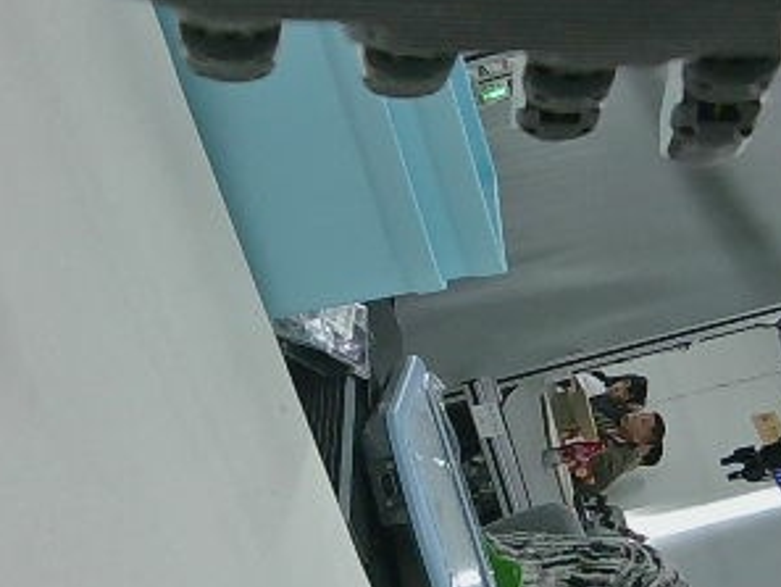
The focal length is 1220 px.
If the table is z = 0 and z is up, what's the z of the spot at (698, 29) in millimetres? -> 174
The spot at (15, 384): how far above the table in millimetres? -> 0
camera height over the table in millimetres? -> 161
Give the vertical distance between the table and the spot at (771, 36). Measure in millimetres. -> 179
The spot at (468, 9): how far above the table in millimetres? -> 157
